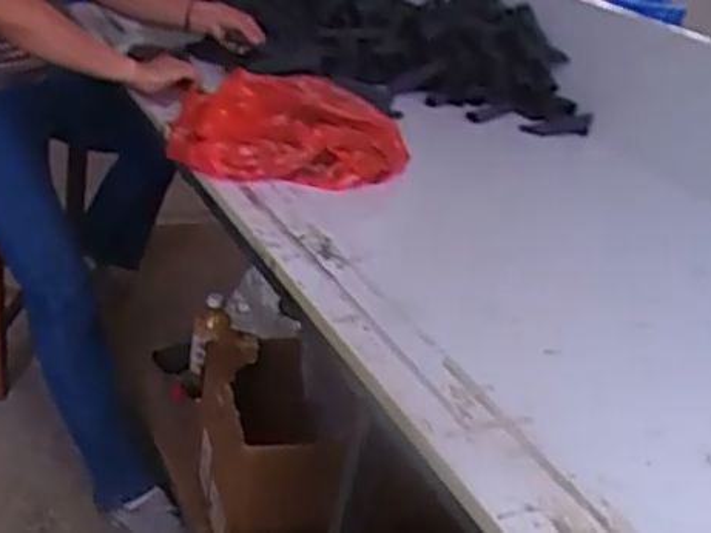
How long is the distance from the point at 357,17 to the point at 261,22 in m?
0.29

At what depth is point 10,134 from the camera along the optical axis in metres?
1.61

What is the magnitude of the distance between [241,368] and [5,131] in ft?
2.13

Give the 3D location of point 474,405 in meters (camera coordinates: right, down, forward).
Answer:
(0.118, 0.139, 0.860)

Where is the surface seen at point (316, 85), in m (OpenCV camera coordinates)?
(-0.066, -0.308, 1.459)

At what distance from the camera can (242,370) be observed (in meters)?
1.50

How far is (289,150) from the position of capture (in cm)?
126.4

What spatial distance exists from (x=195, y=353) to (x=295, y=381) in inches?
21.78

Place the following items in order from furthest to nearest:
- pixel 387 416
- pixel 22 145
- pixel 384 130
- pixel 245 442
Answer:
1. pixel 22 145
2. pixel 384 130
3. pixel 245 442
4. pixel 387 416

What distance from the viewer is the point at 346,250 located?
1.11 m

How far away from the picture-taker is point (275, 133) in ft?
4.46

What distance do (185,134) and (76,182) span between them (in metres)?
0.96

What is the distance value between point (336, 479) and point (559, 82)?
110.4 centimetres

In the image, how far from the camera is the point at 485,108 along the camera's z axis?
75.27 inches

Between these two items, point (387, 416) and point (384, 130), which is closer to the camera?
point (387, 416)

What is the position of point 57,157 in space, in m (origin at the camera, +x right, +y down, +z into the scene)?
(-0.763, -0.279, 2.166)

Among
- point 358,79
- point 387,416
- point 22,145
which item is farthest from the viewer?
point 358,79

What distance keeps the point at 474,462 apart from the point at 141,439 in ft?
3.35

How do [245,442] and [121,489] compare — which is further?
[121,489]

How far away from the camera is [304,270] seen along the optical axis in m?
1.03

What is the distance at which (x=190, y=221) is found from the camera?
282.6 centimetres

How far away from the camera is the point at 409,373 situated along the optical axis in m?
0.90

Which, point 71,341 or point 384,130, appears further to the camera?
point 71,341
